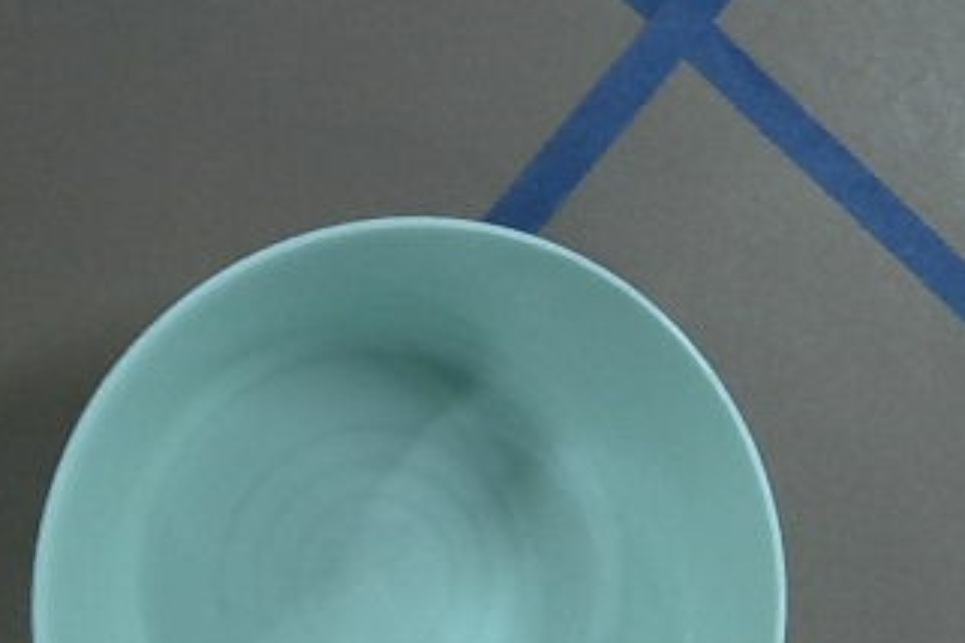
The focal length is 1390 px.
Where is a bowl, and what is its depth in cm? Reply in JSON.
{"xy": [410, 554], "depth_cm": 25.5}
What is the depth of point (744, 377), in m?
0.276
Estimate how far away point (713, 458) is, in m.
0.234
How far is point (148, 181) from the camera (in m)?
0.251
